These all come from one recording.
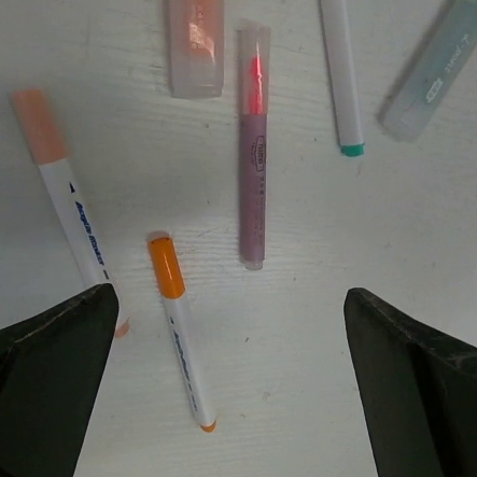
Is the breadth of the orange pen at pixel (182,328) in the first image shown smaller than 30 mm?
Yep

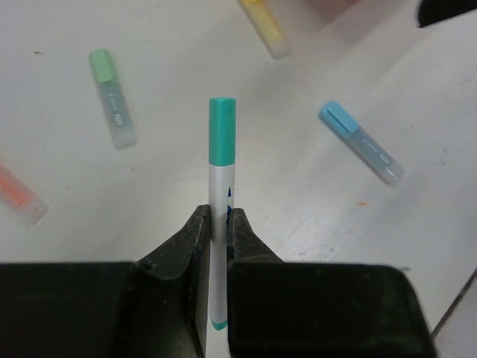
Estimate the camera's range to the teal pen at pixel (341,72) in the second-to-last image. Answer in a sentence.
Seen from the camera, the teal pen at pixel (341,72) in the second-to-last image lies at a depth of 212 mm.

